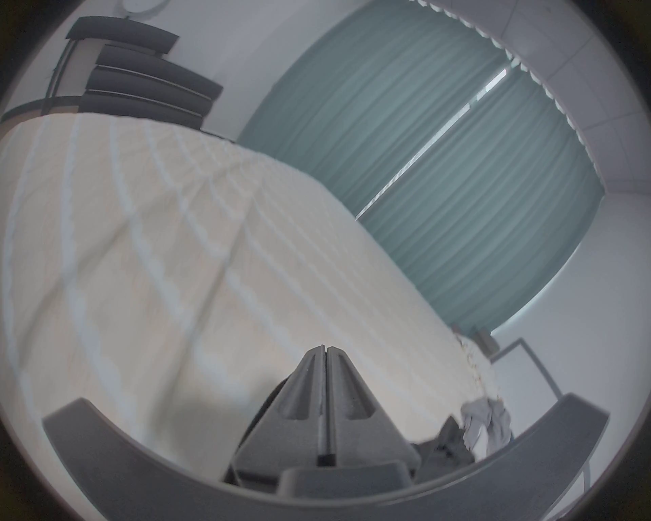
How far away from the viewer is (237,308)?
0.540ft

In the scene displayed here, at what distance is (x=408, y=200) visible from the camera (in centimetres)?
126.6

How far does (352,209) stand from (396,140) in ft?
2.236

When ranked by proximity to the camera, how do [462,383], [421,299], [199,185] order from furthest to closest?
[421,299], [462,383], [199,185]

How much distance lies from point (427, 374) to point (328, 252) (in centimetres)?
40.3

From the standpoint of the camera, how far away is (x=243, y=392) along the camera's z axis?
0.114 meters

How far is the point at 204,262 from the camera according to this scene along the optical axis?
166 millimetres

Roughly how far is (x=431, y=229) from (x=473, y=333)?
1.126 meters

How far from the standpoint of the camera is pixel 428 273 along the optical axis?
1.343 metres

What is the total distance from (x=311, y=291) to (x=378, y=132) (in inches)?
59.26

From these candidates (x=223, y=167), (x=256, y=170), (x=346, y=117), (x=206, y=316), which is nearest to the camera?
(x=206, y=316)

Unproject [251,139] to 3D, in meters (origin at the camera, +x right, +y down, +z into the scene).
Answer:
(-0.804, -1.324, 1.598)

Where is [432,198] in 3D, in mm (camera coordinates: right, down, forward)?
(836, -480, 1197)

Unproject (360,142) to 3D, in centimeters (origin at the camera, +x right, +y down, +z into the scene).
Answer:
(29.2, -98.0, 127.3)

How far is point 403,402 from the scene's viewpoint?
231 millimetres

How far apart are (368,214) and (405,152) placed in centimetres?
58.8

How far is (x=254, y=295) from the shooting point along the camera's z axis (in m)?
0.192

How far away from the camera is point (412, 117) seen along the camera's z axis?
1.074 meters

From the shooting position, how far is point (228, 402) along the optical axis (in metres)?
0.101

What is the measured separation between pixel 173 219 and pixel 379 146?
59.50 inches

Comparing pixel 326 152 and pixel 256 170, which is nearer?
pixel 256 170

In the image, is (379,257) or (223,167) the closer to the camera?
(223,167)
